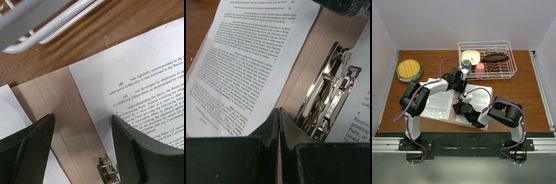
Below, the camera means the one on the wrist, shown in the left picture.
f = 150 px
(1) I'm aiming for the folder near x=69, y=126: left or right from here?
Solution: left
